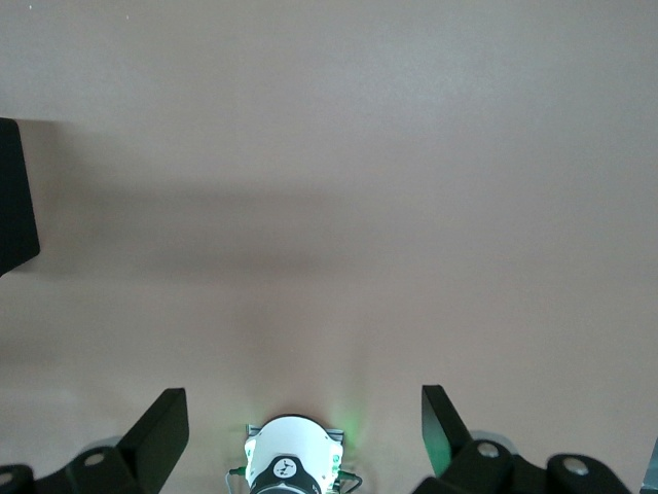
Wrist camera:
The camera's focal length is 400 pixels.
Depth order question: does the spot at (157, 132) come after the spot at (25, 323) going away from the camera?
Nope
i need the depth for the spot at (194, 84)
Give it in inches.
Somewhere near 23 in.
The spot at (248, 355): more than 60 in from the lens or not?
Nope
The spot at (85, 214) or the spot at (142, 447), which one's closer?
That would be the spot at (142, 447).
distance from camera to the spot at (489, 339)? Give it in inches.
Depth: 27 in.
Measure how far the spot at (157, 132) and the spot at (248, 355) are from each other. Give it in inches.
I get 16 in.
